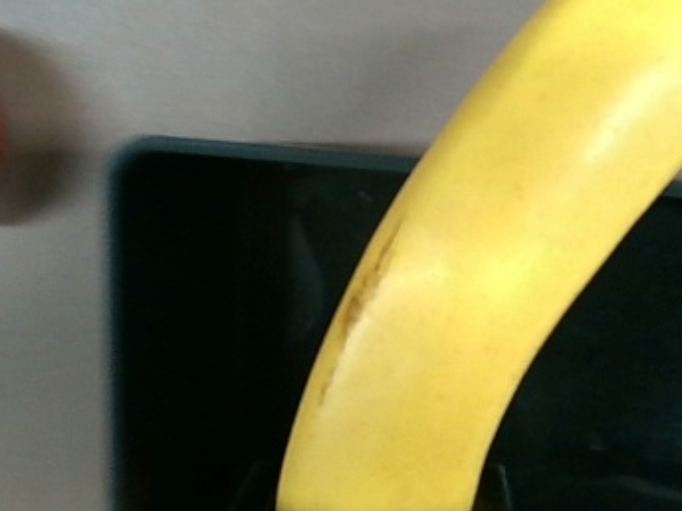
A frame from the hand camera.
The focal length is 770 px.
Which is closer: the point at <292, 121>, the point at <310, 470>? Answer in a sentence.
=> In this photo, of the point at <292, 121> and the point at <310, 470>, the one closer to the camera is the point at <310, 470>.
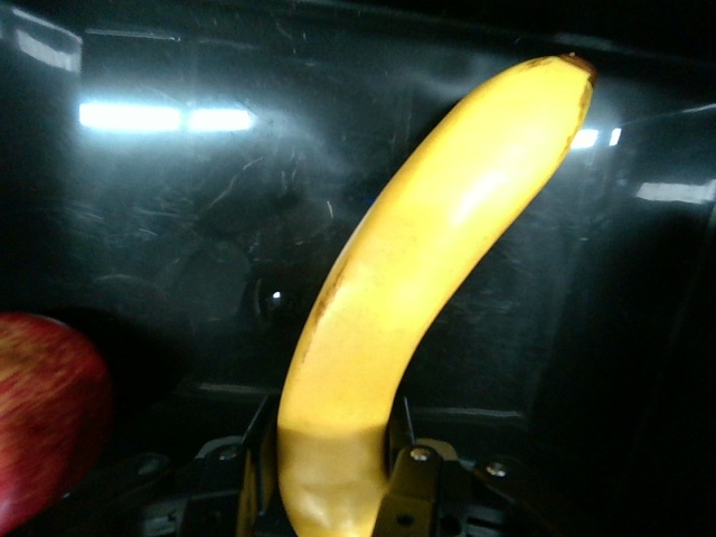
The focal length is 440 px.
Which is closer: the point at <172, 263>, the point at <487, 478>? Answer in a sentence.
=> In this photo, of the point at <172, 263> and the point at <487, 478>, the one closer to the camera is the point at <487, 478>.
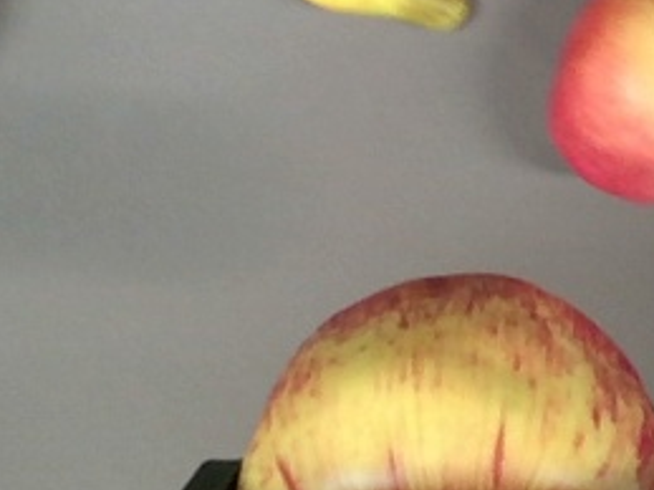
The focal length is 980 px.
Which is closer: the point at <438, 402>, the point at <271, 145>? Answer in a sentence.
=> In this photo, of the point at <438, 402> and the point at <271, 145>, the one closer to the camera is the point at <438, 402>.
